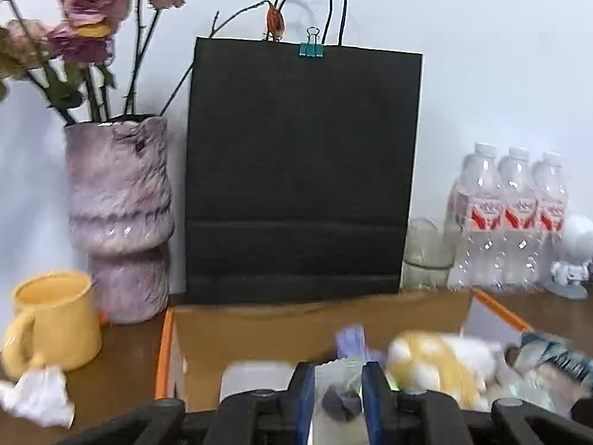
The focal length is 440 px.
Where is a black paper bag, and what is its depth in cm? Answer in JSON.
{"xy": [300, 165], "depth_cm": 46.5}
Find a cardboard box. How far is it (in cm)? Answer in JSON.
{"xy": [319, 324], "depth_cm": 43.2}
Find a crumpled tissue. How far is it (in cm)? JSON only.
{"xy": [21, 395], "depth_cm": 30.9}
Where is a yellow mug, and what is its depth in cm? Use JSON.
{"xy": [54, 319], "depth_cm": 36.1}
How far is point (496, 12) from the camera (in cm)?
54.3
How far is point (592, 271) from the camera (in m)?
0.739
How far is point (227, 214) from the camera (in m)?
0.463
